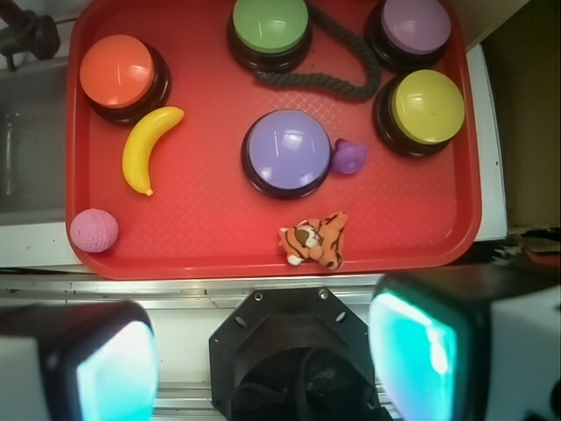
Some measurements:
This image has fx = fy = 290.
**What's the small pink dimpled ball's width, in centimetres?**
4.2

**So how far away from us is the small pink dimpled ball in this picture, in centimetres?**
25.7

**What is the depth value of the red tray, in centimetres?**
28.8

